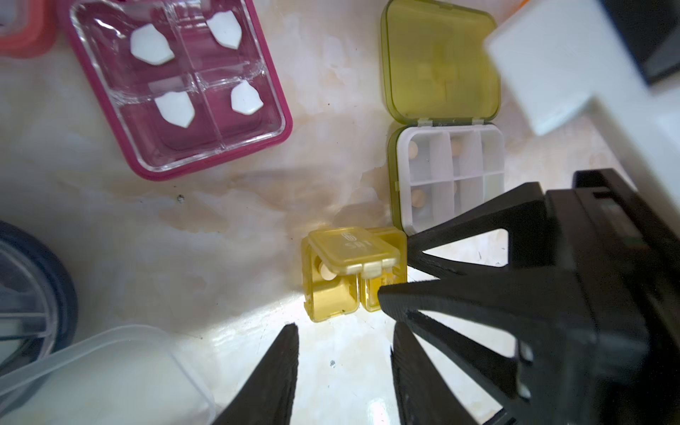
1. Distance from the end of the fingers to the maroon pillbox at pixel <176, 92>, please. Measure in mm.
Approximately 119 mm.
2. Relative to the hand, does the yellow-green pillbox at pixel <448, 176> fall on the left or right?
Right.
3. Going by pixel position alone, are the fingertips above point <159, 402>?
Yes.
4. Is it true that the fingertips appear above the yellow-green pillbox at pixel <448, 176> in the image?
No.
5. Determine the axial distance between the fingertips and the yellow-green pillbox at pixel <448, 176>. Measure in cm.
Approximately 9.9 cm.
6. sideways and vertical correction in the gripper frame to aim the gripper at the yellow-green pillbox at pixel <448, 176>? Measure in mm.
77 mm right; 29 mm up.
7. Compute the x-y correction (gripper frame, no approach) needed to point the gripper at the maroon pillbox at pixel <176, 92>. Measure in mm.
70 mm left; 83 mm up.
